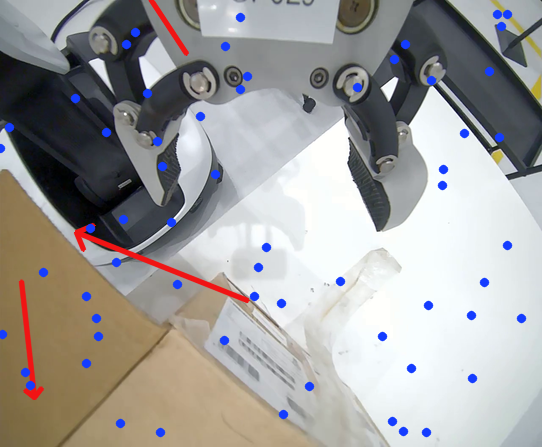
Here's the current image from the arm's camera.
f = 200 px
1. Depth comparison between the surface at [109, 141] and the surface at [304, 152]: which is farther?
surface at [109, 141]
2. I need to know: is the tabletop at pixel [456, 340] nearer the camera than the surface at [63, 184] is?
Yes
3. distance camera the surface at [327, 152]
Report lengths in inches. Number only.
11
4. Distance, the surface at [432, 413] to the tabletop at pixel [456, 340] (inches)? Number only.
4
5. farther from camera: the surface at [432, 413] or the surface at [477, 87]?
surface at [477, 87]
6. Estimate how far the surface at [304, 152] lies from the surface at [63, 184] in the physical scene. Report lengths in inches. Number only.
27
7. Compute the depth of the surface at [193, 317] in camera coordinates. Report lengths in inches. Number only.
5
